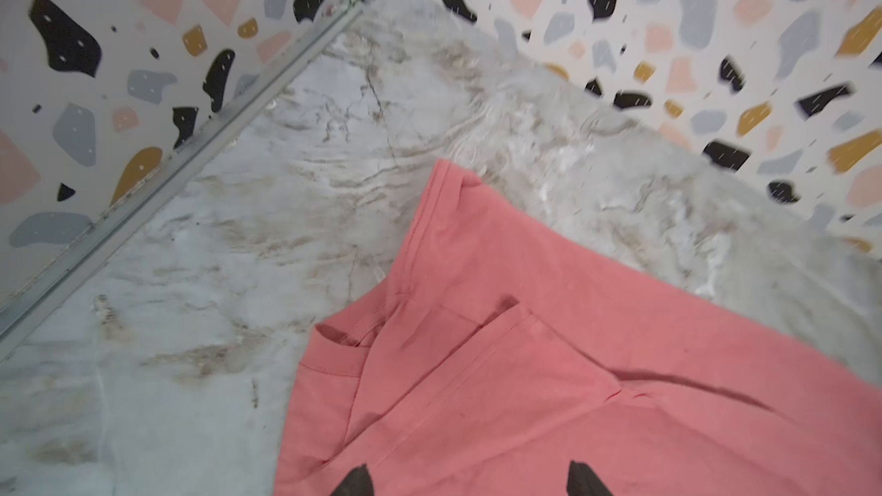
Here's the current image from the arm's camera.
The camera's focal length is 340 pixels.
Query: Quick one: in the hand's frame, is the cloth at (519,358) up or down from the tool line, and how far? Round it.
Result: Down 0.08 m
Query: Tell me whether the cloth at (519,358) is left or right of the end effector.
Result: Right
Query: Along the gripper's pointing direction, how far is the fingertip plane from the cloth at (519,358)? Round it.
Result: 0.16 m
